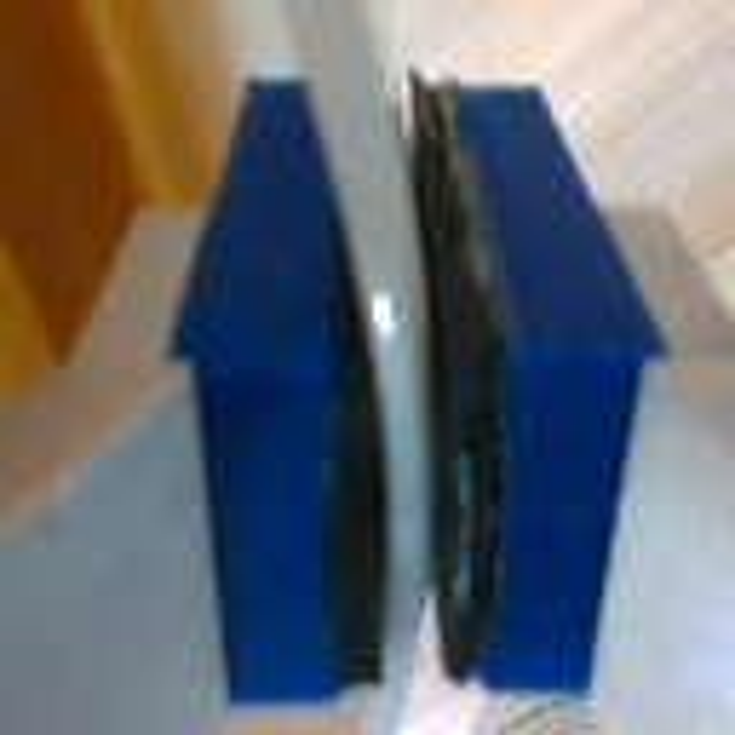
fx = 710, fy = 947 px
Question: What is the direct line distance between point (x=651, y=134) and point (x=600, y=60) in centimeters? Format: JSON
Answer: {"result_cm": 3.7}

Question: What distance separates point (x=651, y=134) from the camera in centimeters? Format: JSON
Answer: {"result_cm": 30.7}

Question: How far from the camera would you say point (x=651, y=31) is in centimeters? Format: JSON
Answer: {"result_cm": 28.7}

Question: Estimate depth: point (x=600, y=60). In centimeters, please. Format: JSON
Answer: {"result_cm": 29.1}

